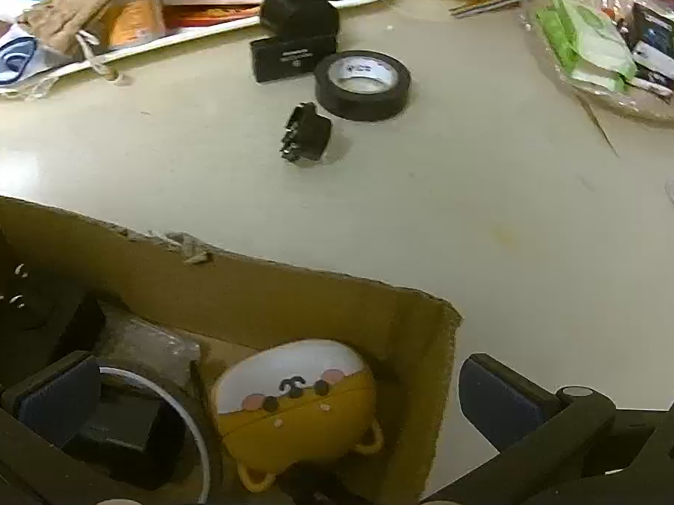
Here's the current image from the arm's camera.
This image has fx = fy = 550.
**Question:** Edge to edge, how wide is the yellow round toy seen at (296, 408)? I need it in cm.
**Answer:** Approximately 6.6 centimeters.

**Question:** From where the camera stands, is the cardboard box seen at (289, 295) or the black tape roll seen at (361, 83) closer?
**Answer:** The cardboard box.

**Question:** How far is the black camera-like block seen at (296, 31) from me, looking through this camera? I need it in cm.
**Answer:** Approximately 41.8 centimeters.

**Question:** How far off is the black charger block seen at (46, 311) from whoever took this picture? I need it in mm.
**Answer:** Approximately 239 millimeters.

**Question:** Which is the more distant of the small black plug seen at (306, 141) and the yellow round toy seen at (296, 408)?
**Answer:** The small black plug.

